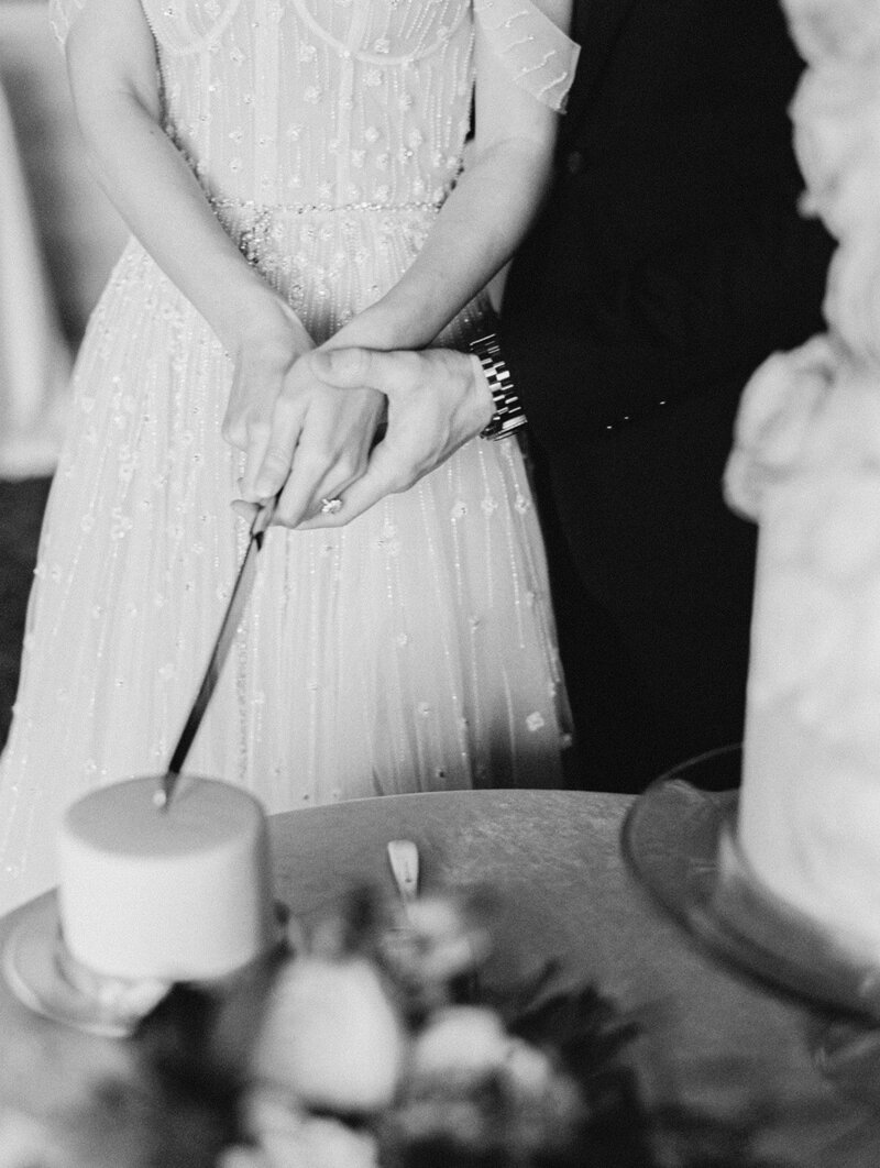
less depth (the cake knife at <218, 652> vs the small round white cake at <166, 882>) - the small round white cake
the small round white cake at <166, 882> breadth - 10.9 cm
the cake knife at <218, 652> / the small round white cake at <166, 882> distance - 19.6 cm
